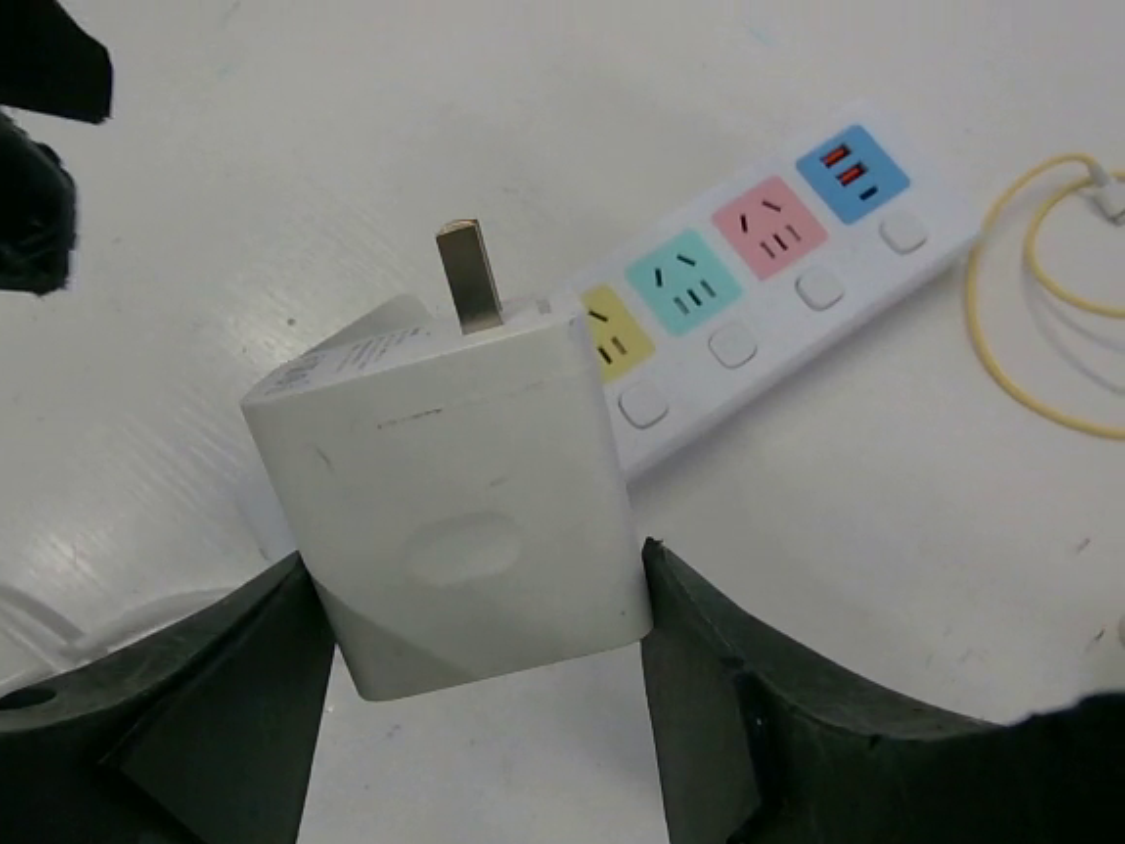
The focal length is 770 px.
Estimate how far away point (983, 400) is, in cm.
31.4
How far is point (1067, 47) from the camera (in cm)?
35.1
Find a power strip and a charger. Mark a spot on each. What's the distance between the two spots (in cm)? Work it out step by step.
Power strip: pixel (787, 255), depth ~ 29.7 cm
Charger: pixel (441, 455), depth ~ 11.6 cm
Gap across the image ~ 14.1 cm
Depth gap = 29.7 - 11.6 = 18.1 cm
Distance = sqrt(gap across the image**2 + depth gap**2) = sqrt(14.1**2 + 18.1**2) = 22.9 cm
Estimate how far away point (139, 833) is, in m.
0.072
